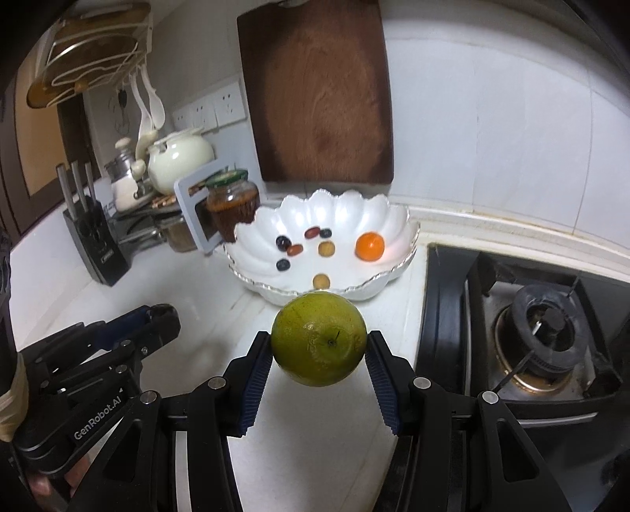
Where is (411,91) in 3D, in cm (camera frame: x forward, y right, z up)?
(29.4, 15.1, 29.0)

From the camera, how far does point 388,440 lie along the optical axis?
17.1 cm

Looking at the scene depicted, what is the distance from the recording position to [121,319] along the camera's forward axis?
13.1 centimetres

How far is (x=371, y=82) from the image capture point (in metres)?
0.286

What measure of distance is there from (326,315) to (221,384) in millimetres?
54

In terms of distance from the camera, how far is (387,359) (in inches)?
3.63

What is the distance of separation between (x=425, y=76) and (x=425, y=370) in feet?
1.371

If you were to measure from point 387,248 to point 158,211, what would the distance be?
0.450 m

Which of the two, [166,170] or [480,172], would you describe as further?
[166,170]

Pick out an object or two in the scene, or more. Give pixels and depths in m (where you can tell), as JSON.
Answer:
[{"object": "green apple", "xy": [320, 339], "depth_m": 0.102}, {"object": "gas stove", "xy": [543, 339]}, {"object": "bowl", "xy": [272, 225], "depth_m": 0.434}]

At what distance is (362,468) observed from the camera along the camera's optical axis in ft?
0.505

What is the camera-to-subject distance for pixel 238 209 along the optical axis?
1.320 feet

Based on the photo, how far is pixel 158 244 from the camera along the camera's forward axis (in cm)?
57.5

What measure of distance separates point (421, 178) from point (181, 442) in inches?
20.54

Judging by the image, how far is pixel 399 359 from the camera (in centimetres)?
9.2

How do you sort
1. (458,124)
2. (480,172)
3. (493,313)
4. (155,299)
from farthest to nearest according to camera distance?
(155,299) → (480,172) → (458,124) → (493,313)

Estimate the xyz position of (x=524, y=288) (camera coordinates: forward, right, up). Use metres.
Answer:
(0.214, 0.248, -0.021)

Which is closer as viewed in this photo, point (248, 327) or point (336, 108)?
point (248, 327)
